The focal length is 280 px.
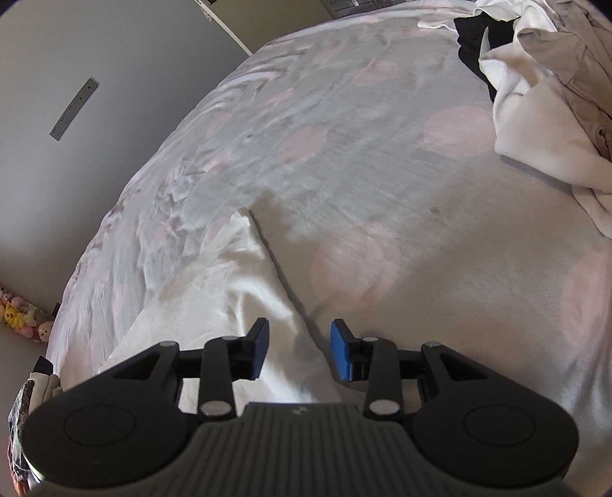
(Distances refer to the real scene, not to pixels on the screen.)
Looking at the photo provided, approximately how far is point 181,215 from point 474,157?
40.7cm

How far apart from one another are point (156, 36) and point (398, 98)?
5.734 ft

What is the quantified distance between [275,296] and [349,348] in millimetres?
128

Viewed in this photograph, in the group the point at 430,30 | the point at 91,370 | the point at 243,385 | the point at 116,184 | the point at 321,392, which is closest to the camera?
the point at 321,392

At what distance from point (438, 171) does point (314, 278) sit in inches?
5.06

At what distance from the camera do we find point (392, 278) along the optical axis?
18.1 cm

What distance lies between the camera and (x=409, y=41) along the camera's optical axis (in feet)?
1.050

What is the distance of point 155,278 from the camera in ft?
1.259

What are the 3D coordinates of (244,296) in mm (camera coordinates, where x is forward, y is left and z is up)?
(242, 49, -34)

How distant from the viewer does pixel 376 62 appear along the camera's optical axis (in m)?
0.332

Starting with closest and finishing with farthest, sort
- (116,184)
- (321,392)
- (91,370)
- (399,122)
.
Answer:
(321,392) < (399,122) < (91,370) < (116,184)

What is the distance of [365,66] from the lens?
0.343m

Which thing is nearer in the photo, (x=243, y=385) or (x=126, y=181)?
(x=243, y=385)

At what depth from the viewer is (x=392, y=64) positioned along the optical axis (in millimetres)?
308

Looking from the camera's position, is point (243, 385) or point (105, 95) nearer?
point (243, 385)

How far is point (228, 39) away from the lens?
53.06 inches

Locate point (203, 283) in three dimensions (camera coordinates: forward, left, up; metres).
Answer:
(0.296, 0.106, -0.028)

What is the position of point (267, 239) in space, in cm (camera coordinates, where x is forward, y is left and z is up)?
(27.2, 3.3, 1.7)

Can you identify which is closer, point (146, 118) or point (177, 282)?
point (177, 282)

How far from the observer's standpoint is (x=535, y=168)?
0.439 ft

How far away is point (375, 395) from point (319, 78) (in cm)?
46.8

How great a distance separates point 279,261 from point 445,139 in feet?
0.591

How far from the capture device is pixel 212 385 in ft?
0.216
